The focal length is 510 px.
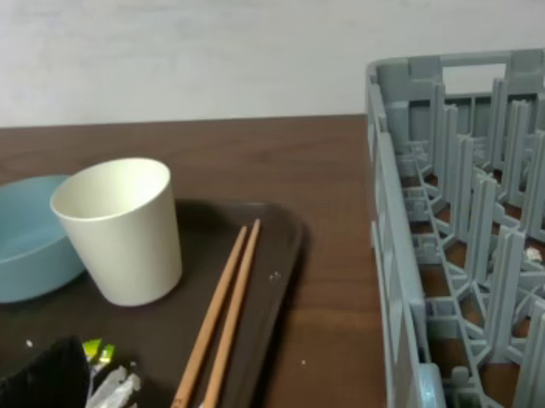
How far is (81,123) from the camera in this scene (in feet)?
2.242

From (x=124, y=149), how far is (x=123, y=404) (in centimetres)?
37.9

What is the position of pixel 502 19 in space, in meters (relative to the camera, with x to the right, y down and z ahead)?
(0.248, -0.200, 0.514)

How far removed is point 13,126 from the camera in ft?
2.316

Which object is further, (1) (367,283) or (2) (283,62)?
(2) (283,62)

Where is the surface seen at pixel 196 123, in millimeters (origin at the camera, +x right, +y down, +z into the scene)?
(-93, -101, 644)

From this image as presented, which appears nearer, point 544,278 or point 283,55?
point 544,278

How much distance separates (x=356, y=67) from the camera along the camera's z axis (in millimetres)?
573

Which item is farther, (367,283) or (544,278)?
(367,283)

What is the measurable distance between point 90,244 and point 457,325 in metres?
0.226

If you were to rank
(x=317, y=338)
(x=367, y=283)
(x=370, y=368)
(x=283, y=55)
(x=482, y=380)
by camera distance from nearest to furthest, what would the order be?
1. (x=482, y=380)
2. (x=370, y=368)
3. (x=317, y=338)
4. (x=367, y=283)
5. (x=283, y=55)

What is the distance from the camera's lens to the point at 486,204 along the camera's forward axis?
0.976 ft

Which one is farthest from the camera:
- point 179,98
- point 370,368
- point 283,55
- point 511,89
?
point 179,98

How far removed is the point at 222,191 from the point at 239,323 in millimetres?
181

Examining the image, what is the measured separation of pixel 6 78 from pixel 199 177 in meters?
0.330

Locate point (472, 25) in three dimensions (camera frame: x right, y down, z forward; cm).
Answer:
(21.9, -19.5, 52.4)

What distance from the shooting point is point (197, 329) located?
1.105 ft

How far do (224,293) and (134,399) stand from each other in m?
0.089

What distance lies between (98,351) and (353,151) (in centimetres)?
32.0

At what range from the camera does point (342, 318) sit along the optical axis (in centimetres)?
32.9

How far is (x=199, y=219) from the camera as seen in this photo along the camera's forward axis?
44.3 centimetres

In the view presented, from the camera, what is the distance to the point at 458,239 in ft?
1.198

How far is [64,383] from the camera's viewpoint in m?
0.093
